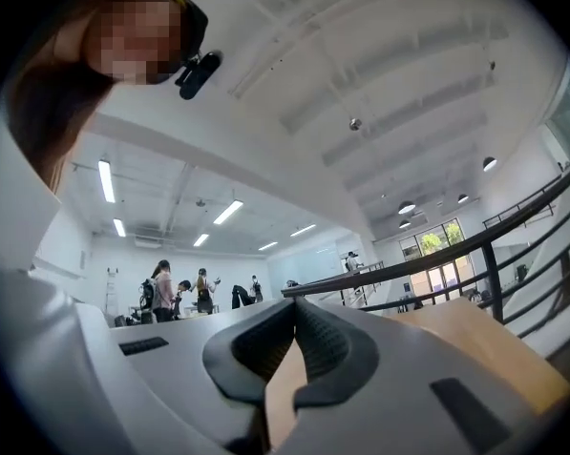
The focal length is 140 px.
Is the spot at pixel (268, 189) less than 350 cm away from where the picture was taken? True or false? true
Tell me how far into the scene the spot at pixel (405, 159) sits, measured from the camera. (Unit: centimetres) about 333.4 cm
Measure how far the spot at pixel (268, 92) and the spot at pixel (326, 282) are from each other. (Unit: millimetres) about 2745 mm
